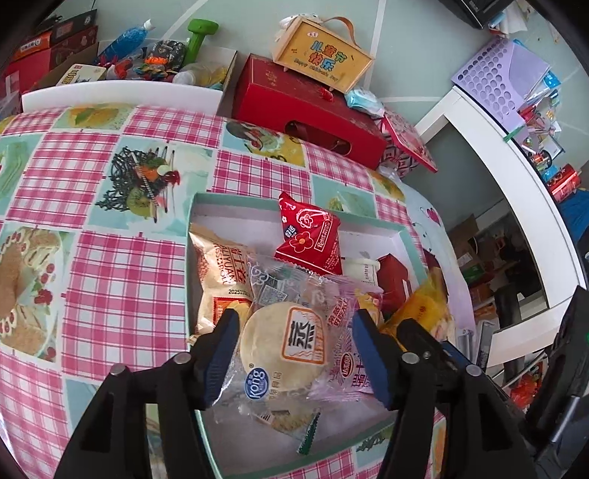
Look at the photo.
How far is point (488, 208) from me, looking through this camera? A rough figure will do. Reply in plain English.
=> The distance from the camera to point (488, 208) comes out to 124 cm.
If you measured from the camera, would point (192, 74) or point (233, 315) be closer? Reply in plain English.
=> Of the two, point (192, 74) and point (233, 315), the one nearest the camera is point (233, 315).
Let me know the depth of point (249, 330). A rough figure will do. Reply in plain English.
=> Point (249, 330) sits 12 cm from the camera.
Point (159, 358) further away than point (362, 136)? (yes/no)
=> No.
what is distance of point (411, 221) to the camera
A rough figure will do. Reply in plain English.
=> The camera is separated from point (411, 221) by 40 cm.
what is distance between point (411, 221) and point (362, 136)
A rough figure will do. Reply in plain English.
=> Measured point to point, point (411, 221) and point (362, 136) are 21 cm apart.
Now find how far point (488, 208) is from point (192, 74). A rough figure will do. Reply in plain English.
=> The distance of point (192, 74) from point (488, 208) is about 185 cm.
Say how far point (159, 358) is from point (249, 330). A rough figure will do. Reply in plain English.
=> The distance from point (159, 358) to point (249, 330) is 8 cm.
